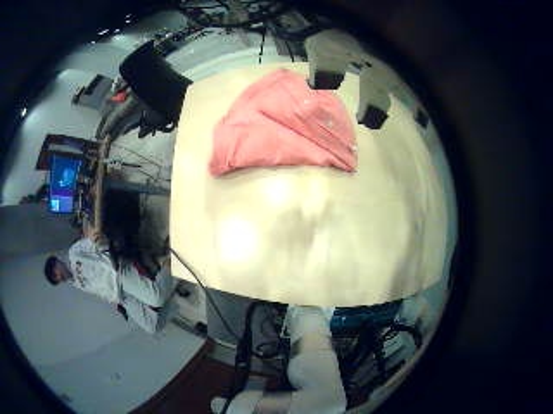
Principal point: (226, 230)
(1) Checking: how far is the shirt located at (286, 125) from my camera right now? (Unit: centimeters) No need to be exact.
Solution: 21 cm.
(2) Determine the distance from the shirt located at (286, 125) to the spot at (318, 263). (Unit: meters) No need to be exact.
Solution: 0.30 m.
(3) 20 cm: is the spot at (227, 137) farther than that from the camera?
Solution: Yes.
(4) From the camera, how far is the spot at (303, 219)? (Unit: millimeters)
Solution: 243 mm.
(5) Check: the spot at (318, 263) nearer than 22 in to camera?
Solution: Yes.
